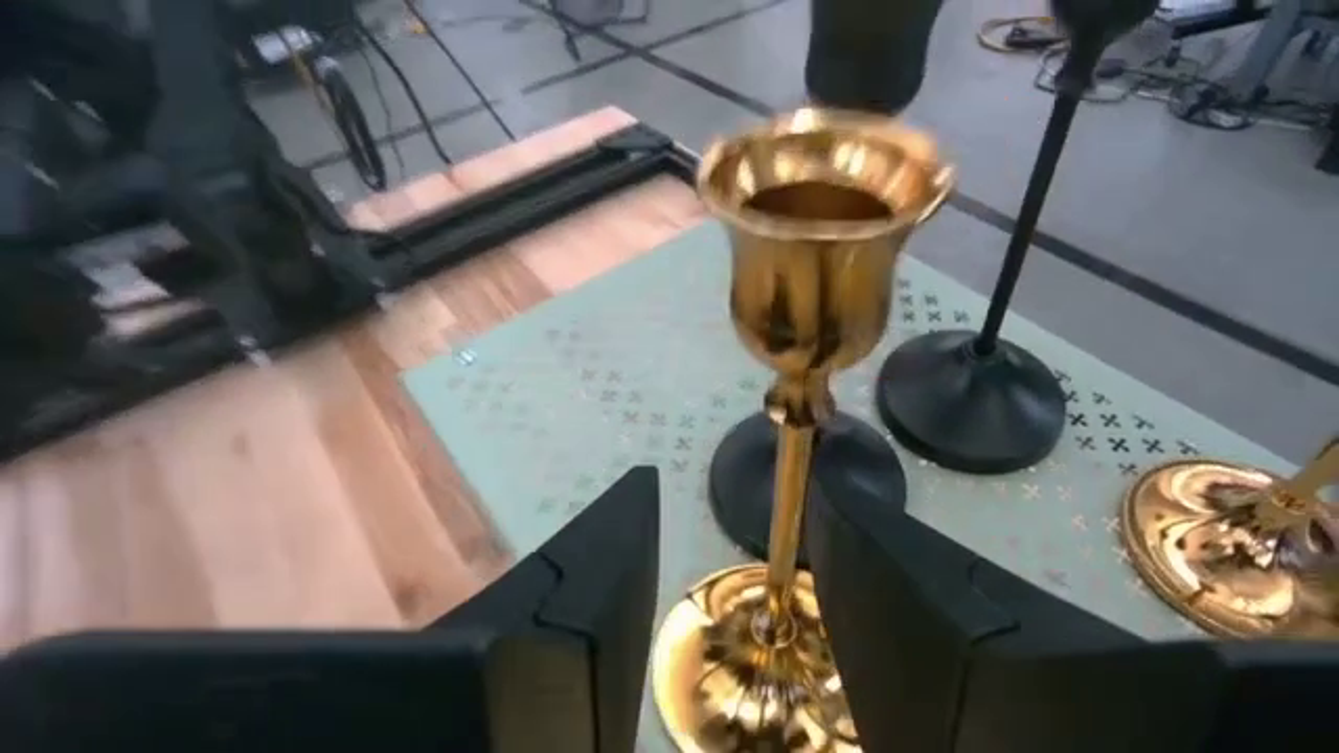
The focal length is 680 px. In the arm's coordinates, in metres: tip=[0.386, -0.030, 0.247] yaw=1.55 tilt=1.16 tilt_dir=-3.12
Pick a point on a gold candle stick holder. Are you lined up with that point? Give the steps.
Gold candle stick holder: at (825, 185)
Spot straight below the gripper: (745, 720)
Offset right in the image ≈ 0.015 m
Offset up in the image ≈ 0.025 m
Image right, in the arm's axes = (cos(yaw), sin(yaw)) = (cos(1.55), sin(1.55)) = (0.021, 1.000)
Image up, in the arm's axes = (-sin(yaw), cos(yaw)) = (-1.000, 0.021)
Move = offset right × image right + offset up × image up = 0.015 × (0.021, 1.000) + 0.025 × (-1.000, 0.021) = (-0.025, 0.016) m
New position = tip + move = (0.386, -0.030) + (-0.025, 0.016) = (0.361, -0.014) m
Length of the move = √((-0.025)² + 0.016²) = 0.030 m
Lined up (within 0.02 m)? 0.030 ≥ 0.02, so no
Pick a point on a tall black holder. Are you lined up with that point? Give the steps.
Tall black holder: at (969, 396)
Spot straight below the gripper: (745, 720)
Offset right in the image ≈ 0.090 m
Offset up in the image ≈ 0.108 m
Image right, in the arm's axes = (cos(yaw), sin(yaw)) = (cos(1.55), sin(1.55)) = (0.021, 1.000)
Image up, in the arm's axes = (-sin(yaw), cos(yaw)) = (-1.000, 0.021)
Move = offset right × image right + offset up × image up = 0.090 × (0.021, 1.000) + 0.108 × (-1.000, 0.021) = (-0.106, 0.092) m
New position = tip + move = (0.386, -0.030) + (-0.106, 0.092) = (0.280, 0.062) m
Length of the move = √((-0.106)² + 0.092²) = 0.140 m
Lined up (within 0.02 m)? 0.140 ≥ 0.02, so no
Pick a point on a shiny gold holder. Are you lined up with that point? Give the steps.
Shiny gold holder: at (1229, 530)
Spot straight below the gripper: (745, 720)
Offset right in the image ≈ 0.153 m
Offset up in the image ≈ 0.052 m
Image right, in the arm's axes = (cos(yaw), sin(yaw)) = (cos(1.55), sin(1.55)) = (0.021, 1.000)
Image up, in the arm's axes = (-sin(yaw), cos(yaw)) = (-1.000, 0.021)
Move = offset right × image right + offset up × image up = 0.153 × (0.021, 1.000) + 0.052 × (-1.000, 0.021) = (-0.049, 0.154) m
New position = tip + move = (0.386, -0.030) + (-0.049, 0.154) = (0.337, 0.124) m
Length of the move = √((-0.049)² + 0.154²) = 0.162 m
Lined up (within 0.02 m)? 0.162 ≥ 0.02, so no
